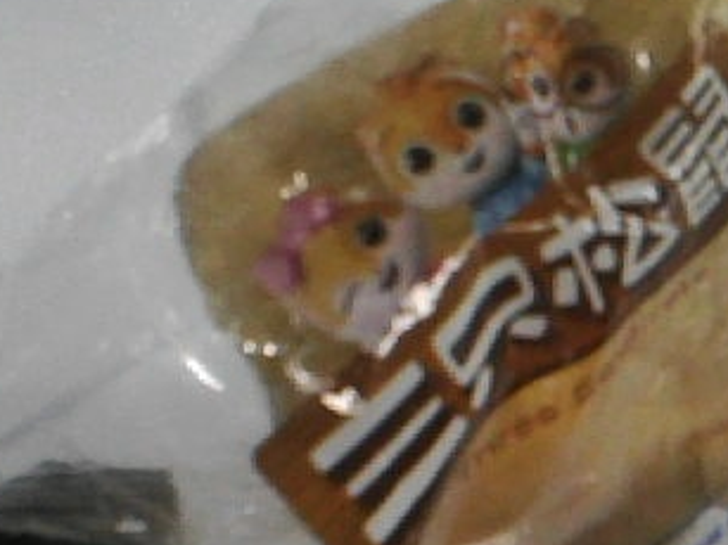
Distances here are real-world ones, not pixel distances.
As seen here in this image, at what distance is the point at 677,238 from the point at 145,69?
265 millimetres

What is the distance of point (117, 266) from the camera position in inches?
12.46

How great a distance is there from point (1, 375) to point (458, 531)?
20.0cm

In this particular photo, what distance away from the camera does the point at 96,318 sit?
0.306 metres

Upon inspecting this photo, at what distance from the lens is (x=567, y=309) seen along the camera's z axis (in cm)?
11.7

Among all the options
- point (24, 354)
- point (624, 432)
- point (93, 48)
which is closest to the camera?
point (624, 432)

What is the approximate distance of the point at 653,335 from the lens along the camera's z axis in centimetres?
12.5

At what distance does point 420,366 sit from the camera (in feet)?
0.369

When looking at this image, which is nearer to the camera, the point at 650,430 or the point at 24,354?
the point at 650,430

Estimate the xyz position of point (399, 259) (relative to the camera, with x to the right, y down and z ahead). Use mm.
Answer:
(3, -1, 113)

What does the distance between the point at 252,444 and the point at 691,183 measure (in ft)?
0.176

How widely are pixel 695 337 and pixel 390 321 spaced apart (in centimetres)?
3.9

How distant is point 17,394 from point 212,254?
0.608 ft

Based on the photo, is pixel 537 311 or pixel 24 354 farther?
pixel 24 354

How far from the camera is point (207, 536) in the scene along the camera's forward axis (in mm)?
118

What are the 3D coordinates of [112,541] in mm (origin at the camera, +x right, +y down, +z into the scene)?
(-21, 23, 102)

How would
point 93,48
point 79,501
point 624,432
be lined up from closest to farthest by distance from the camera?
point 79,501, point 624,432, point 93,48

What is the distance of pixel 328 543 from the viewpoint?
0.114m

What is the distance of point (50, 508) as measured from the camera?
10.6cm

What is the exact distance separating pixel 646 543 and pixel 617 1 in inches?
2.66

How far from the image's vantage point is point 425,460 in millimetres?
115

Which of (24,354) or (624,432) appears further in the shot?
(24,354)

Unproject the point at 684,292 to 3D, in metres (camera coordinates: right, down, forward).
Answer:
(0.035, 0.002, 0.124)
